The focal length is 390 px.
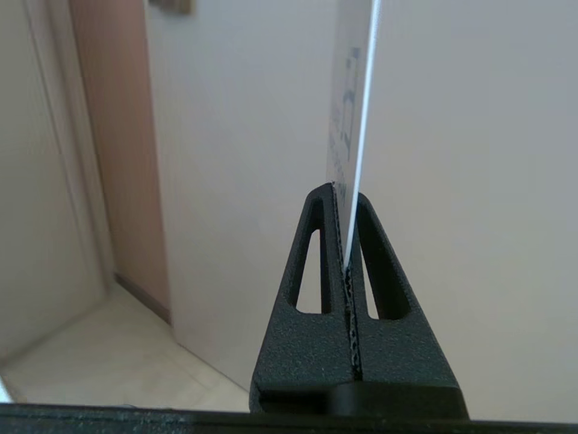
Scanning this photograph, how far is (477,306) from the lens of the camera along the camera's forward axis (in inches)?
20.43

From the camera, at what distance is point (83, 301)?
1.102 m

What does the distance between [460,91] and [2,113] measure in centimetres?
83.6

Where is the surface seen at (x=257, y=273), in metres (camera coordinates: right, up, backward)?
(-0.063, -0.113, -0.780)

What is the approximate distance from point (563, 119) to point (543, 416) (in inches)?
16.14

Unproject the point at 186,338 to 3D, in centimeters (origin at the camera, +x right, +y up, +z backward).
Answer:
(-27.5, -32.3, -104.2)

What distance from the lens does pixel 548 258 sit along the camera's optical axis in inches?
17.27

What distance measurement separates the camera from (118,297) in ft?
3.825

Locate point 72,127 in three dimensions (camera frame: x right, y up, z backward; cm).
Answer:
(-50.4, 20.8, -91.1)

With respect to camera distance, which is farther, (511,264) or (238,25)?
(238,25)

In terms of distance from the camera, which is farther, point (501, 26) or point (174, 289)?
point (174, 289)

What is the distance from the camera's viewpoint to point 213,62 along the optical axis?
0.619 meters

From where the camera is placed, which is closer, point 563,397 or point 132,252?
point 563,397

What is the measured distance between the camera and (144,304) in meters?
1.160

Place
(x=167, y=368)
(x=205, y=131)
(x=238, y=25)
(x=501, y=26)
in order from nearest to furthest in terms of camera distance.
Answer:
(x=501, y=26) → (x=238, y=25) → (x=205, y=131) → (x=167, y=368)

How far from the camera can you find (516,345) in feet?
1.670

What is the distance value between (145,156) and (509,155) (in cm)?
75.9

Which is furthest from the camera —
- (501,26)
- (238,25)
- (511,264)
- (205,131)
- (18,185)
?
(18,185)

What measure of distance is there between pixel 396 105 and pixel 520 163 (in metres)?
0.154

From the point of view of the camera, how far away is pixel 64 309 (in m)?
1.062

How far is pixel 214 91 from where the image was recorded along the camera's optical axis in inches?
25.40

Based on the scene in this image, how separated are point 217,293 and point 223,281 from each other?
0.160 feet

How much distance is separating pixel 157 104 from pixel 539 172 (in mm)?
641
